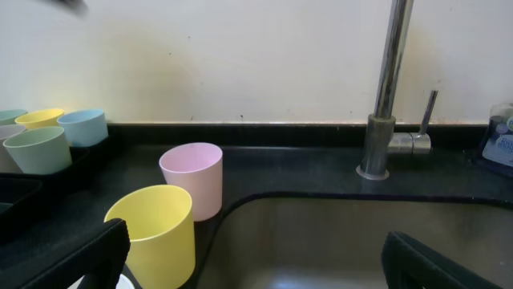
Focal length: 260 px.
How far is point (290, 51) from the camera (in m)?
0.446
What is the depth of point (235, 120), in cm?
50.5
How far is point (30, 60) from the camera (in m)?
0.501
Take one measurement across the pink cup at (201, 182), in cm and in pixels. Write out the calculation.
Physical size ≈ 6.5 cm
Edge pixels: (167, 182), (221, 182)
Size in the image = 221 - 167 = 54 px
